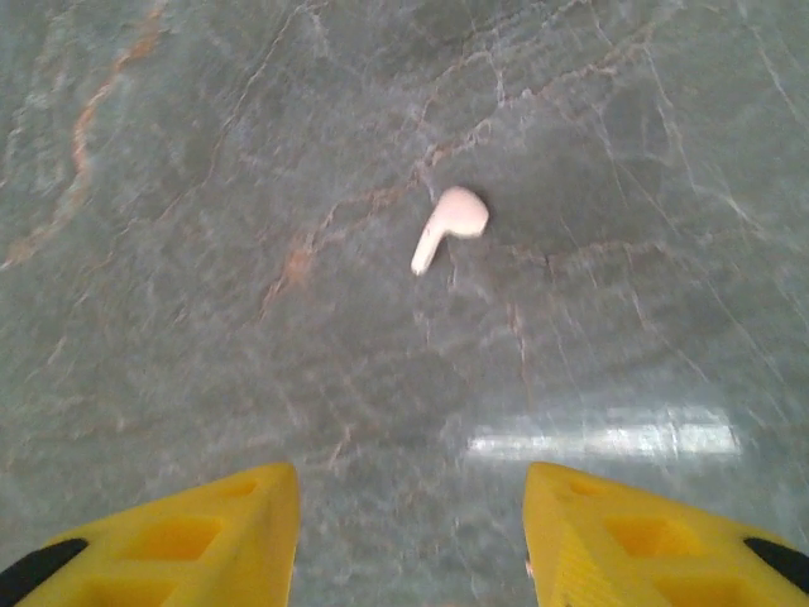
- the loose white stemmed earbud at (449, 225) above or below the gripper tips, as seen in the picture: above
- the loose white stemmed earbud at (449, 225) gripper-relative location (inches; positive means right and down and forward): (0.5, -1.0, 3.2)
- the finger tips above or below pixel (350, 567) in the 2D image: above
